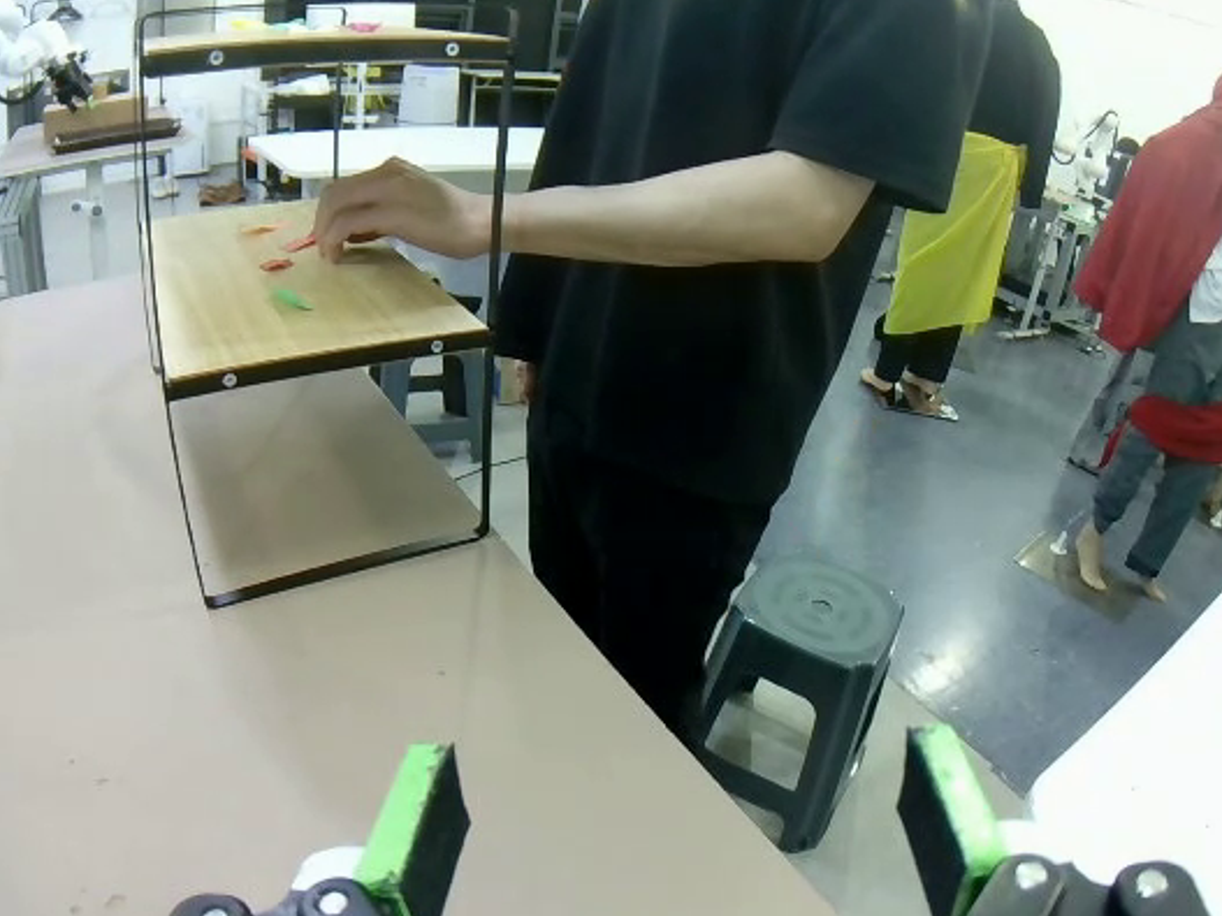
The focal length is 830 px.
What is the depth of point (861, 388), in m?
3.290
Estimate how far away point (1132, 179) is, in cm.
186.9
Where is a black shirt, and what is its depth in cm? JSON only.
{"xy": [831, 52], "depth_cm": 48.9}
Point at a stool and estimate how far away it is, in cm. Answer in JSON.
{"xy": [812, 631], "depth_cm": 125.8}
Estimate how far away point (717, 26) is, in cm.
53.4
